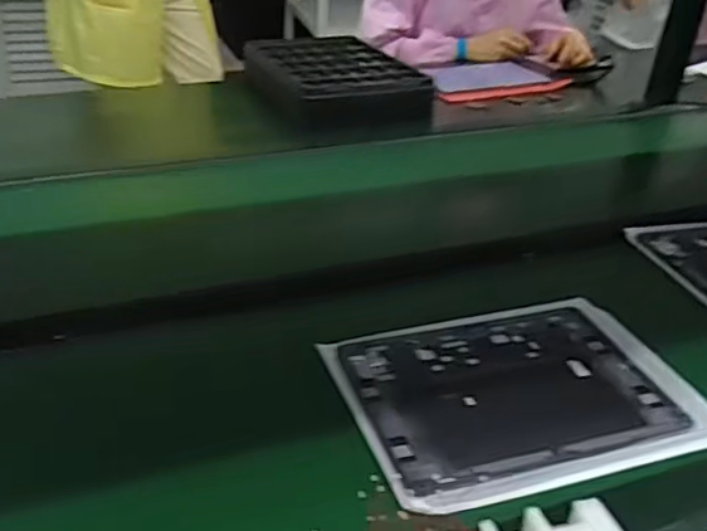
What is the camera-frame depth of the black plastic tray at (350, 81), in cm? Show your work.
Opposite edges: (251, 85), (431, 79)
Physical size across the view ≈ 31.1 cm
Size in the image = √((431 − 251)² + (85 − 79)²) = 180 px
Focal length ≈ 720 px
Distance = focal length × physical size / size in the image = 720 × 31.1 / 180 = 124.4 cm
